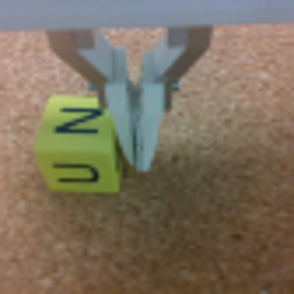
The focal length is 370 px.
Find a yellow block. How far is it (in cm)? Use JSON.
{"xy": [75, 148], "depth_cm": 16.9}
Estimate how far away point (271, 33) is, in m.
0.258
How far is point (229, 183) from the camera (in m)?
0.188
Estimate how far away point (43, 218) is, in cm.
17.5
